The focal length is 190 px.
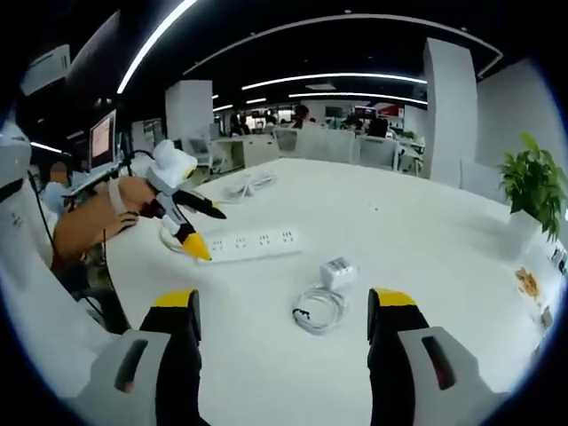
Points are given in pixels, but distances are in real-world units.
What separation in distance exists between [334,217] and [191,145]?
358.6cm

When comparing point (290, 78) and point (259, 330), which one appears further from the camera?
point (290, 78)

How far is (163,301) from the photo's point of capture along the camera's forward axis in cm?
8.1

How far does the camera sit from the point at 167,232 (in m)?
0.431

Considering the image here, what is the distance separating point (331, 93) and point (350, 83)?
2.084ft

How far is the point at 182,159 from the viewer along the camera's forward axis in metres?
0.262

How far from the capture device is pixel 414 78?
9.256 feet

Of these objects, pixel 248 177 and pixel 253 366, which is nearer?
pixel 253 366

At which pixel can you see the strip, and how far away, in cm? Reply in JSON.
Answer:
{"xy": [253, 244], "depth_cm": 34.2}

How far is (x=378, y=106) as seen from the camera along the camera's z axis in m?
4.145

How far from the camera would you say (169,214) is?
25.5 centimetres

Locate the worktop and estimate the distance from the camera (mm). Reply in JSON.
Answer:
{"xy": [426, 240], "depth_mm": 348}

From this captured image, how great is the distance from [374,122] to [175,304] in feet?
8.101

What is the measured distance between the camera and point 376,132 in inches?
72.38

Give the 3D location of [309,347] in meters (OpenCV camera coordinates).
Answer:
(0.031, 0.162, 0.181)

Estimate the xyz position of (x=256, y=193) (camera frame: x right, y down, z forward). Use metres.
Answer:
(-0.098, -0.069, 0.657)

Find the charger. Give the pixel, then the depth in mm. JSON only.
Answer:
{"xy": [338, 271], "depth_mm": 253}

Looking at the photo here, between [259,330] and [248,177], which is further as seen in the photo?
[248,177]

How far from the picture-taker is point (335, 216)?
477mm

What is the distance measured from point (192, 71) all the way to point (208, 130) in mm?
1920
